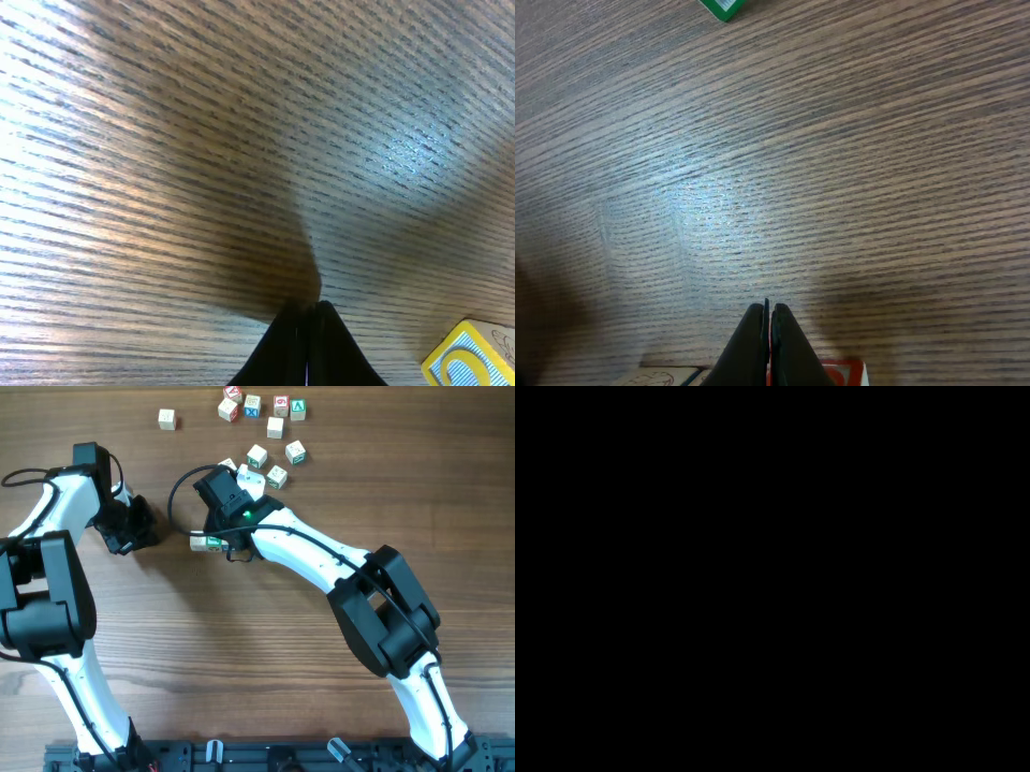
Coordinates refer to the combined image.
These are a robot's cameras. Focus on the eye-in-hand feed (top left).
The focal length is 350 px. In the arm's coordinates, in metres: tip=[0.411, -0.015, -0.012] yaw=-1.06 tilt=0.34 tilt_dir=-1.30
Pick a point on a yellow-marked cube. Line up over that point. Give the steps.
Yellow-marked cube: at (480, 354)
Spot straight below the gripper: (302, 307)
Error right in the picture: about 0.060 m
Error up in the picture: about -0.031 m
Picture right, in the arm's axes = (cos(yaw), sin(yaw)) = (cos(-1.06), sin(-1.06)) = (0.489, -0.872)
Picture up, in the arm's axes = (-sin(yaw), cos(yaw)) = (0.872, 0.489)
Move = error right * picture right + error up * picture up = 0.060 * (0.489, -0.872) + (-0.031) * (0.872, 0.489) = (0.002, -0.067) m
Target = tip + move = (0.411, -0.015) + (0.002, -0.067) = (0.413, -0.082) m
Length of the move = sqrt(0.002^2 + (-0.067)^2) = 0.067 m
Lined up to begin with (within 0.02 m)? 0.067 >= 0.02, so no
